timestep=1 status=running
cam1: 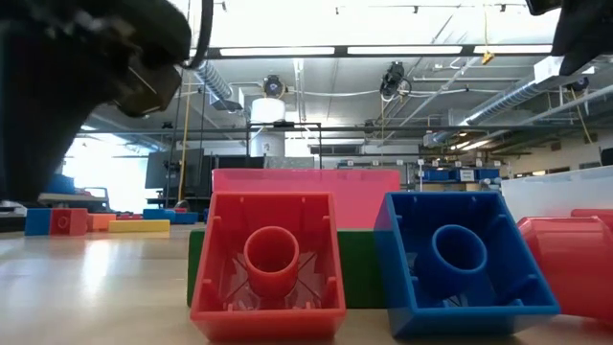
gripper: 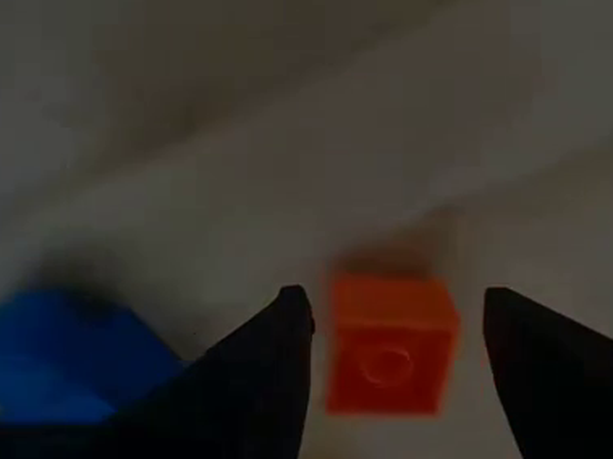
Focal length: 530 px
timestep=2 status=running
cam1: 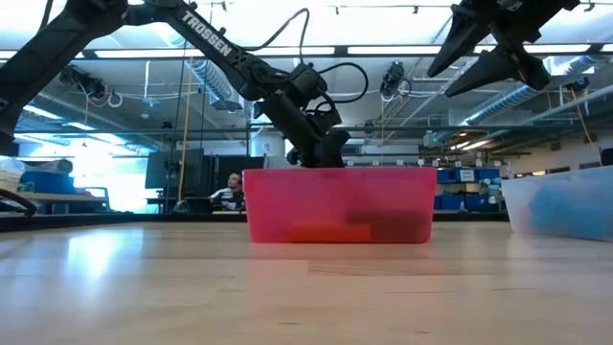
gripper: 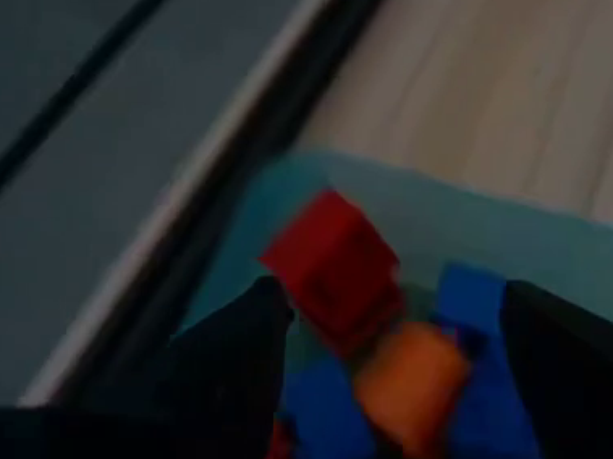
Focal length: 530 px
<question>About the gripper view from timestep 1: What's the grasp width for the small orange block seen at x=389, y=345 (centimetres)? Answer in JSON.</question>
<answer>{"result_cm": 3.1}</answer>
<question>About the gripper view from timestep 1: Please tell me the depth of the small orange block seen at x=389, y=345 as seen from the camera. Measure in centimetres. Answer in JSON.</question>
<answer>{"result_cm": 12.6}</answer>
